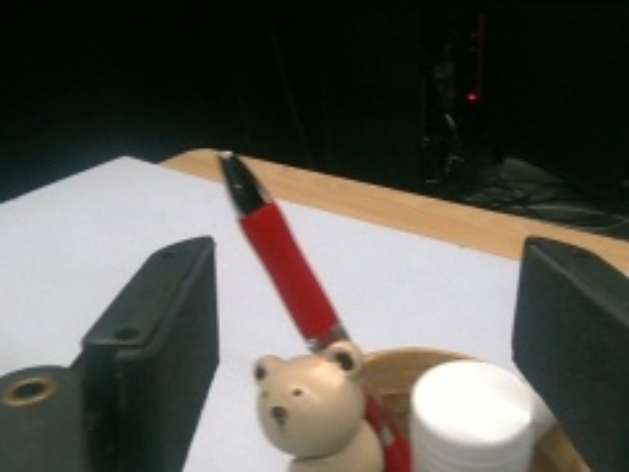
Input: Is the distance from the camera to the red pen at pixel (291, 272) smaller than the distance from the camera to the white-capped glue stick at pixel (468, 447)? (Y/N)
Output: N
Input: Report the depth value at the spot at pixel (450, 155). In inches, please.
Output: It's 79.3 inches away.
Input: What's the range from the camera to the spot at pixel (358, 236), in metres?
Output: 0.420 metres from the camera.
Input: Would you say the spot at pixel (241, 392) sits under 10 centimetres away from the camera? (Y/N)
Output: N
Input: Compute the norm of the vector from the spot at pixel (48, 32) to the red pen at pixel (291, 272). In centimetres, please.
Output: Around 123.4 centimetres, point to point.
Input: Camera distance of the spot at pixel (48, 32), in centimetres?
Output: 116.6 centimetres or so.
